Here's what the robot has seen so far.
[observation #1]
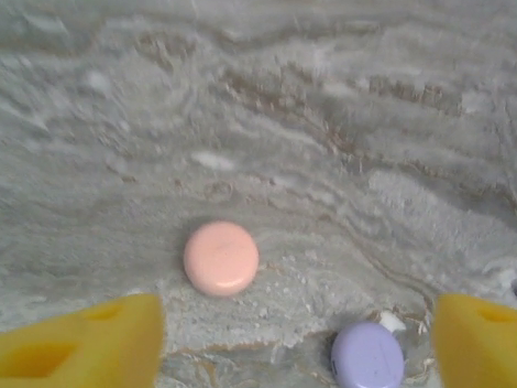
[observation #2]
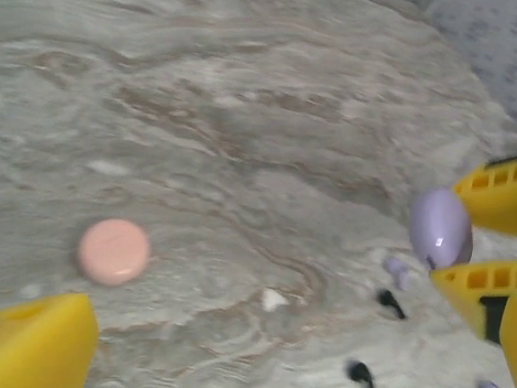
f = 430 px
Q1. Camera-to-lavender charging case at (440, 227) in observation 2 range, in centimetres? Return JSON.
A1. {"value_cm": 22.7}

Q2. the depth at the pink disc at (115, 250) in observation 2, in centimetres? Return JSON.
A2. {"value_cm": 31.2}

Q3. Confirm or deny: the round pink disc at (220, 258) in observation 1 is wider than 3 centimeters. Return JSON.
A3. {"value": true}

